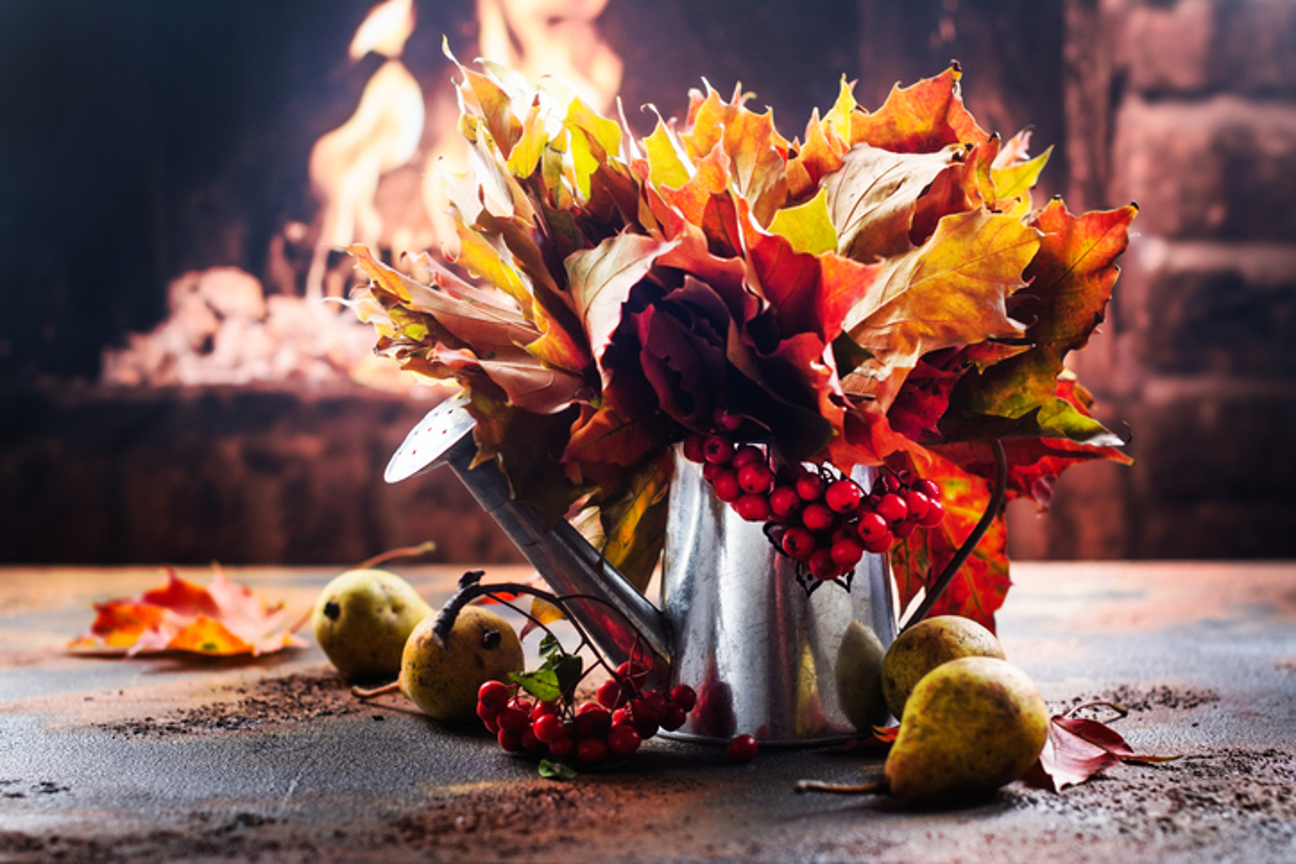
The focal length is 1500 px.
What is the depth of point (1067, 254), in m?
0.535
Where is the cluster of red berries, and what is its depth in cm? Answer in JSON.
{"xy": [815, 503], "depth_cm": 49.9}
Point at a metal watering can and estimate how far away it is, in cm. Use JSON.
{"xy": [700, 598], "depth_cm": 53.9}
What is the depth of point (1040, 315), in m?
0.542
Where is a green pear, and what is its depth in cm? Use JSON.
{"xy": [967, 730], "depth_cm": 45.7}
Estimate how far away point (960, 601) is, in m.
0.596
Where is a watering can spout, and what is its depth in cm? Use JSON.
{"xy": [543, 542], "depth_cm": 54.8}
